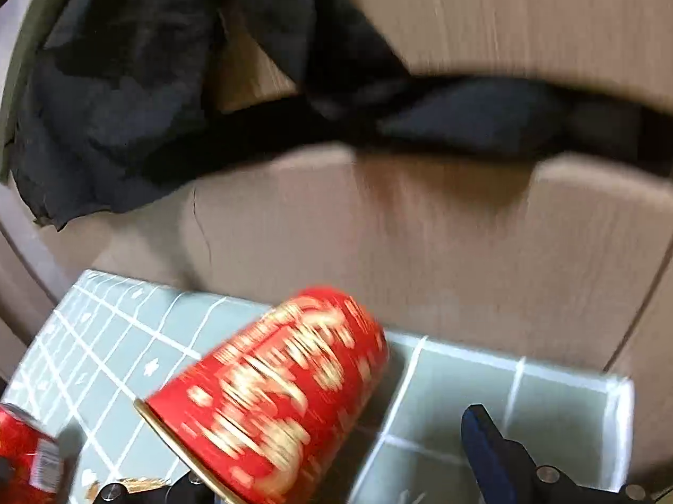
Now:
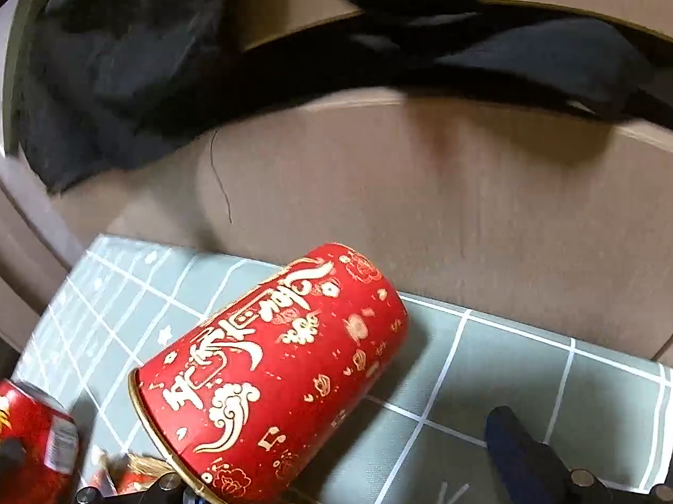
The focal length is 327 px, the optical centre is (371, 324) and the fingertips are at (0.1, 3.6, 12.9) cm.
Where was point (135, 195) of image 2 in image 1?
[121, 233]
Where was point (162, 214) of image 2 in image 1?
[147, 254]
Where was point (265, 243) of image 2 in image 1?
[242, 283]
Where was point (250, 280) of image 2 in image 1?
[230, 318]
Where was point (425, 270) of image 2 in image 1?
[380, 301]
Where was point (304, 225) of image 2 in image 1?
[276, 266]
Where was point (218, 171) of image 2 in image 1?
[199, 217]
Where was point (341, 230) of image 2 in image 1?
[307, 270]
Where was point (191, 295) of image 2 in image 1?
[175, 330]
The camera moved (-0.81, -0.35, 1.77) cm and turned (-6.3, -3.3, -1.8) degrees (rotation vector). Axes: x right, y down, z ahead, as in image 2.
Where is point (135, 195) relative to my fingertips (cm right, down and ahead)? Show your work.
In image 1: (121, 233)
Lens distortion: too large to triangulate
Depth ≈ 20.7 cm
Right of the camera ≈ -20.1 cm
Down from the camera ≈ -11.0 cm
From the fingertips = (right, down, depth) - fingertips = (-20.1, -11.0, 20.7) - (0.1, 3.6, 12.9) = (-20.2, -14.6, 7.8) cm
Is that point where the fingertips would close? no
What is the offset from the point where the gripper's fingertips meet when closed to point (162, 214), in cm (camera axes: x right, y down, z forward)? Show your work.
In image 1: (147, 254)
Lens distortion: too large to triangulate
Depth ≈ 21.2 cm
Right of the camera ≈ -16.9 cm
Down from the camera ≈ -8.8 cm
From the fingertips = (right, down, depth) - fingertips = (-16.9, -8.8, 21.2) - (0.1, 3.6, 12.9) = (-17.0, -12.4, 8.3) cm
Is that point where the fingertips would close? no
